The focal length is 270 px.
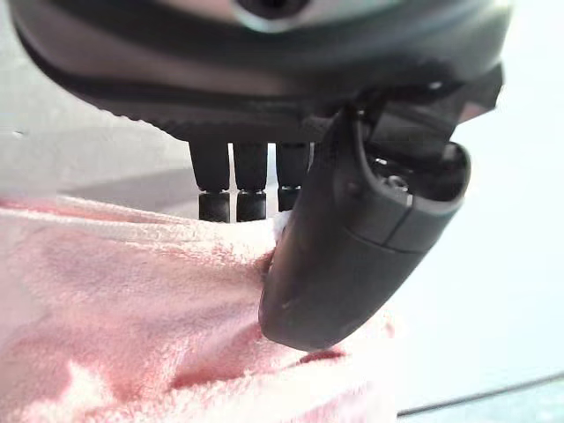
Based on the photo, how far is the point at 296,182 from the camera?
12.8 cm

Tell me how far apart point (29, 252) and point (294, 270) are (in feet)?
0.401

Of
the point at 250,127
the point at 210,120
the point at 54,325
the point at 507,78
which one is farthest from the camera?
the point at 507,78

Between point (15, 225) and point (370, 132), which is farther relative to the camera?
point (15, 225)

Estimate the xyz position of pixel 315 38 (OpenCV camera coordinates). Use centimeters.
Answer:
(0.5, -2.8, 4.1)

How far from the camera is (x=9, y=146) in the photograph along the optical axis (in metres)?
0.164

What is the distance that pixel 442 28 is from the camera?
4.0 cm

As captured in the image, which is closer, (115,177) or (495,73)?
(495,73)

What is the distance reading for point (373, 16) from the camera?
0.038 meters

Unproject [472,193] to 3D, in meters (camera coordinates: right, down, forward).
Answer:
(0.176, -0.025, 0.249)

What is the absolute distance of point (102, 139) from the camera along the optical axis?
0.177 m

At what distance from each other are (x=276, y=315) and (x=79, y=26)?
82 millimetres

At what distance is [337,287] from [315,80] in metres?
0.046

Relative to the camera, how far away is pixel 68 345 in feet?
0.373

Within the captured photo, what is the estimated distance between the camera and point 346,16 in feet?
0.126

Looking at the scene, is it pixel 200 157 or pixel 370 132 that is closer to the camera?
pixel 370 132

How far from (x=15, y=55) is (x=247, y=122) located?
0.660ft

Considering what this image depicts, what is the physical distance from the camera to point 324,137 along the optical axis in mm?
62

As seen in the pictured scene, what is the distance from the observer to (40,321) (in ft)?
0.383

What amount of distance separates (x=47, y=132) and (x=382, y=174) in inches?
8.31

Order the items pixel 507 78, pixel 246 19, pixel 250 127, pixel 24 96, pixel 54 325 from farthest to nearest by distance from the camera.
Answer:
pixel 507 78 > pixel 24 96 > pixel 54 325 > pixel 250 127 > pixel 246 19

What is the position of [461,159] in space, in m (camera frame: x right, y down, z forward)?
(0.035, -0.012, 0.053)
